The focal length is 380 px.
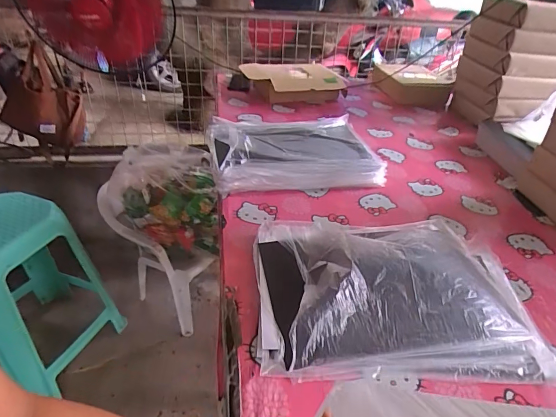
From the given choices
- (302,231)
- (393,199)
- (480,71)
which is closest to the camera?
(302,231)

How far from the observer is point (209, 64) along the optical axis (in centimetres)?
154.1

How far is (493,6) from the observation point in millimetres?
1057

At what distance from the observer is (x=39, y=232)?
45.42 inches

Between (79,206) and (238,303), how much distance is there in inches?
59.63

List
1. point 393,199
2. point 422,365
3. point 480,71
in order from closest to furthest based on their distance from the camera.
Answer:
point 422,365, point 393,199, point 480,71

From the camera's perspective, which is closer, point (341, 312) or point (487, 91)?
point (341, 312)

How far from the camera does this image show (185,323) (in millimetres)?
1525

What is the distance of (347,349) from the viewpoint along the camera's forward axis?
0.50 meters

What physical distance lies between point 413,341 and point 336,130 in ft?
2.18

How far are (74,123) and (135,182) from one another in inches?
17.61

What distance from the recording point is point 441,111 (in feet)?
4.49

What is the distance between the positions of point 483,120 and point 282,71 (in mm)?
693

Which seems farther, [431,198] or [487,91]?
[487,91]

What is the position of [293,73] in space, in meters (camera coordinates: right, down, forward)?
(0.057, -0.471, 1.327)

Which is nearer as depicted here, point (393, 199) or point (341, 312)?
point (341, 312)

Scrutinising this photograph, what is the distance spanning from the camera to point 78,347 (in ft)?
4.77

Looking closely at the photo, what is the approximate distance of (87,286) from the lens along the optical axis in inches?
61.28

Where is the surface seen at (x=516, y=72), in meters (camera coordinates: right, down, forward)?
(0.687, -0.393, 1.067)

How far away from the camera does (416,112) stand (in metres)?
1.36

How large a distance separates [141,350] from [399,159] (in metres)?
1.21

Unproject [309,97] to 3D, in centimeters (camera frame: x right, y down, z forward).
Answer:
(11.2, -38.3, 131.5)

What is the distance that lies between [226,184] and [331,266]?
336 millimetres
